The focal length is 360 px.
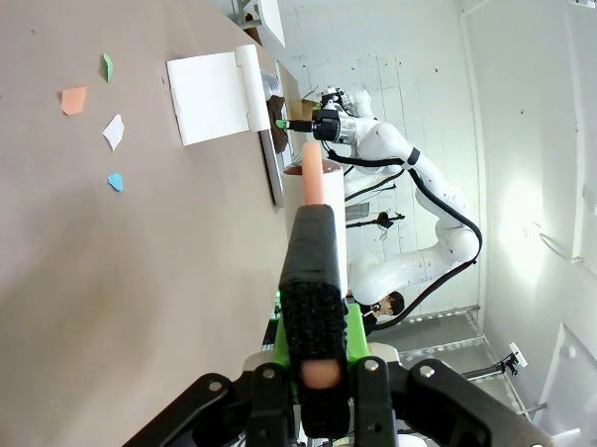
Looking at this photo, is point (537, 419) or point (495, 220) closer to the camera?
point (537, 419)

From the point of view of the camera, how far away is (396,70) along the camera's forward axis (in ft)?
11.937

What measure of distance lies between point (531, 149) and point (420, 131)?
1.439m

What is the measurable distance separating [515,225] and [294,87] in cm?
241.9

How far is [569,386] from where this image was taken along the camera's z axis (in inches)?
79.11

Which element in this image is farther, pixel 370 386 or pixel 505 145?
pixel 505 145

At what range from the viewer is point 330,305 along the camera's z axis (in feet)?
0.322

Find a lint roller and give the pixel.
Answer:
(329, 195)

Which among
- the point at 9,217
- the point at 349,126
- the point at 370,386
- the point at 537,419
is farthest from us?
the point at 537,419

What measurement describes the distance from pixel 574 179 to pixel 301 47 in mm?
3090

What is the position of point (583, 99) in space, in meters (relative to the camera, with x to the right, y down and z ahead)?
(1.846, -0.839, 1.701)

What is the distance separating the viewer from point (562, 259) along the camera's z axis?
7.201ft

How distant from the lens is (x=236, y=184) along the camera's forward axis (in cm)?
58.3

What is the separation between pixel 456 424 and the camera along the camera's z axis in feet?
0.261

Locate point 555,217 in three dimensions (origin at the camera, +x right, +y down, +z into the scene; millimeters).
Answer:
(1985, -70, 2265)

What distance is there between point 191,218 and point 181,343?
0.143 m

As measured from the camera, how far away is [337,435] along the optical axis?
0.107 m

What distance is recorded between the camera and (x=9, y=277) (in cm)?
14.4
